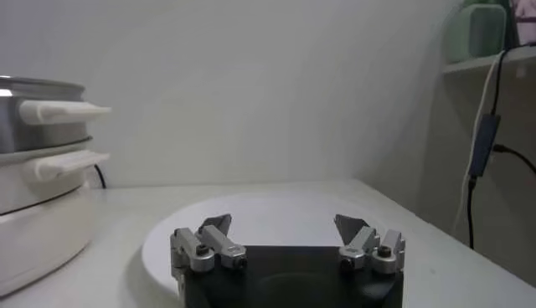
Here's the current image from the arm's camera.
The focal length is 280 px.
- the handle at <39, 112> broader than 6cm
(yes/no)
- No
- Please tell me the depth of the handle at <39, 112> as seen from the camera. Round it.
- 28cm
